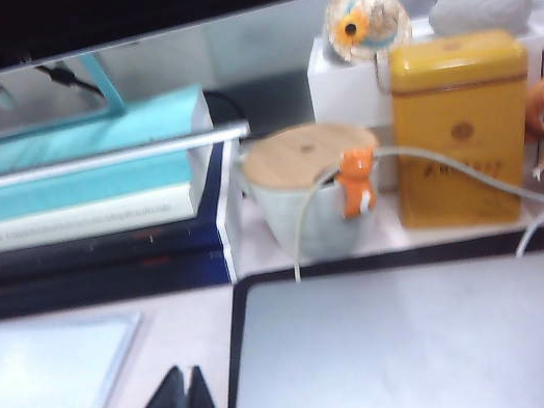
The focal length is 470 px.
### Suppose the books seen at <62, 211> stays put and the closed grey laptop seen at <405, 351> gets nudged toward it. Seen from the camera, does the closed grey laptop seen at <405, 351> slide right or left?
left

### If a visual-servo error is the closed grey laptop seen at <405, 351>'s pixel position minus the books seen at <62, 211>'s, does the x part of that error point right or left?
right

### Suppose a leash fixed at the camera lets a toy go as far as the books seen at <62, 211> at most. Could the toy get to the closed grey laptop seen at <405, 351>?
yes

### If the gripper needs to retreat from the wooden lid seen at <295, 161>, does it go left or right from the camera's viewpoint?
left

